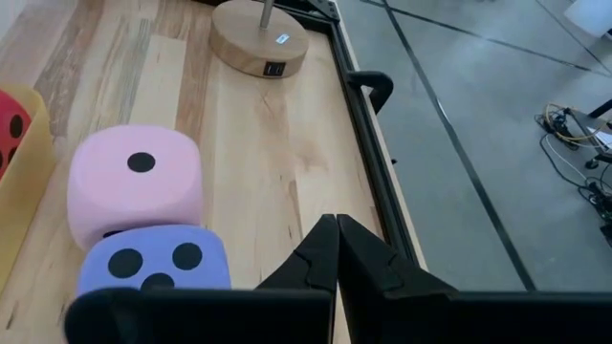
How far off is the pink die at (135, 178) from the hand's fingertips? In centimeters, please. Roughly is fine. That's about 16 centimeters.
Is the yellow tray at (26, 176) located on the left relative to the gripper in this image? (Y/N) Y
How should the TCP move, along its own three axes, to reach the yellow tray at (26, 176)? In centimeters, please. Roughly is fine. Shift 21 centimeters to the left, 2 centimeters down and 10 centimeters forward.
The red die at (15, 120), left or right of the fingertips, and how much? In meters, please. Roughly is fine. 0.22 meters to the left.
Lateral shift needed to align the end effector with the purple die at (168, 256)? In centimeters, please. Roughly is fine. It's 9 centimeters to the left.
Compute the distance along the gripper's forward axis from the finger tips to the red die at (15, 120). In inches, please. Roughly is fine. 5 inches ahead.
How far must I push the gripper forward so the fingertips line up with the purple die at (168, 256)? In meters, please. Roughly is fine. 0.06 meters along the approach axis.
